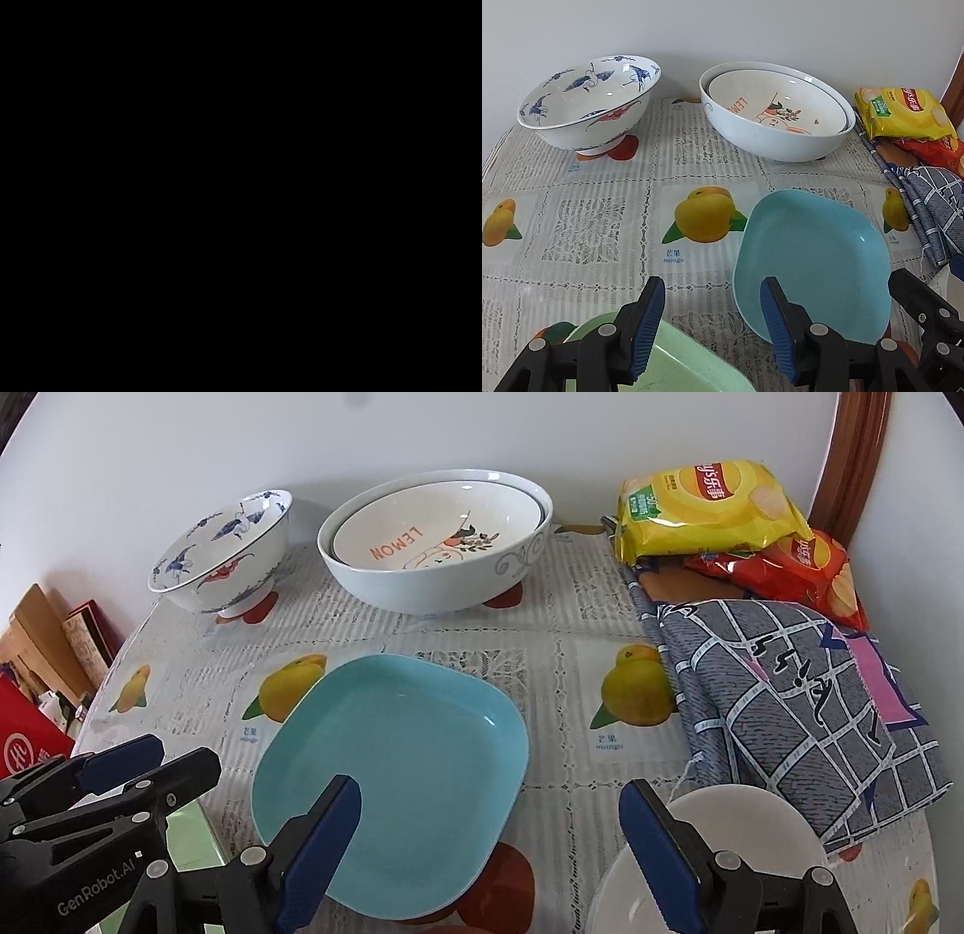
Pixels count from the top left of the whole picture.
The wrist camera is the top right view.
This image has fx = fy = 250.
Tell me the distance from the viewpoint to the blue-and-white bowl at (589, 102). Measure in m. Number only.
0.301
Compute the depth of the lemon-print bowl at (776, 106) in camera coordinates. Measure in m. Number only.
0.352
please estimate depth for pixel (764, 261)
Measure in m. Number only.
0.199
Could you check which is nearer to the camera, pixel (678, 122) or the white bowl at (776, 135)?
white bowl at (776, 135)
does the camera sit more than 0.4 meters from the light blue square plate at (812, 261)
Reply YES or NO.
NO
